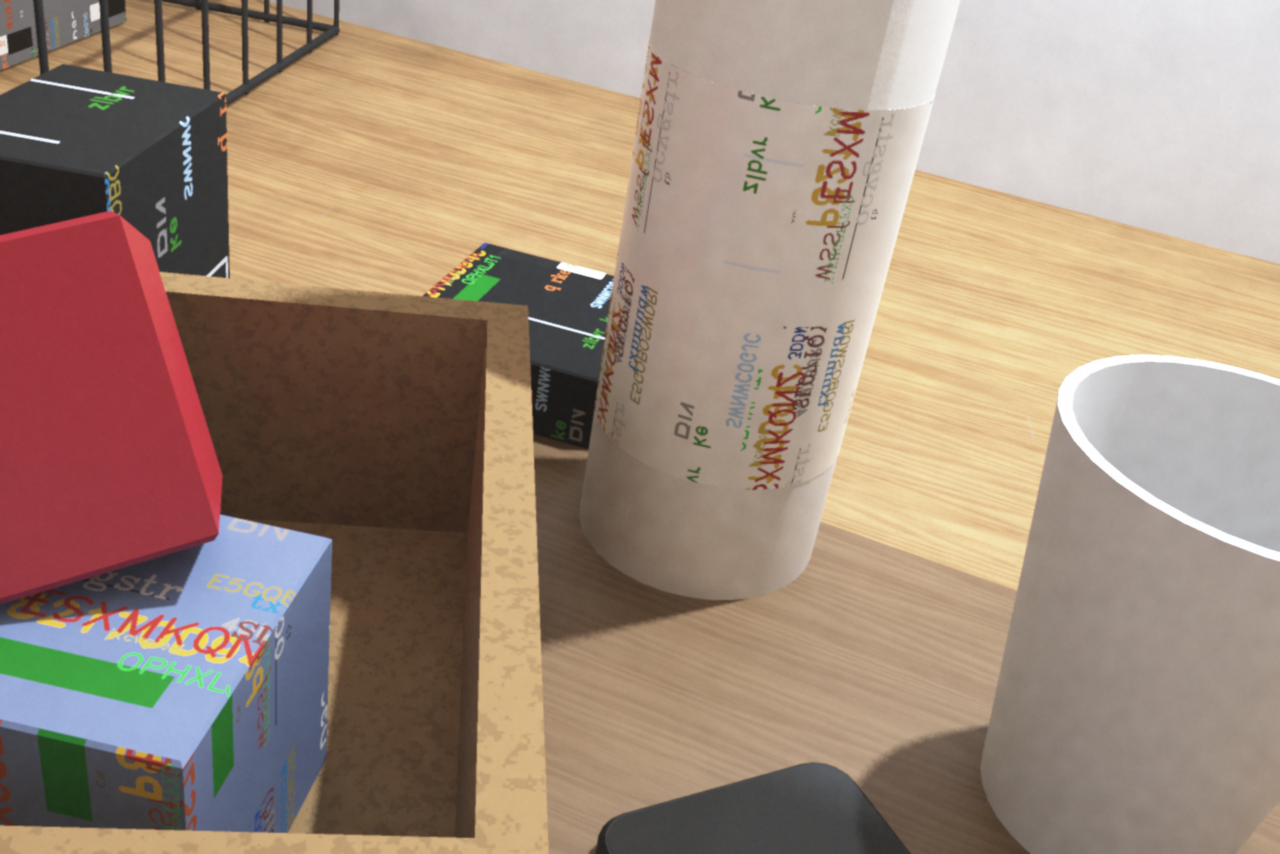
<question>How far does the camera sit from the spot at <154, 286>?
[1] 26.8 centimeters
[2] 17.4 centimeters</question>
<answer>1</answer>
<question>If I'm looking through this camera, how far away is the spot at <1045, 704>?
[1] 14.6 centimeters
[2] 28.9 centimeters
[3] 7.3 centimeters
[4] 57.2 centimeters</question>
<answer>2</answer>
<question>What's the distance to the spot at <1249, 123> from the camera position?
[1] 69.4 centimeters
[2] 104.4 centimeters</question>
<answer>1</answer>
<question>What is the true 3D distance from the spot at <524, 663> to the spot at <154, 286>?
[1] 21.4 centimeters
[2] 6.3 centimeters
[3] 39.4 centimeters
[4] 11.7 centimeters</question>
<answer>4</answer>
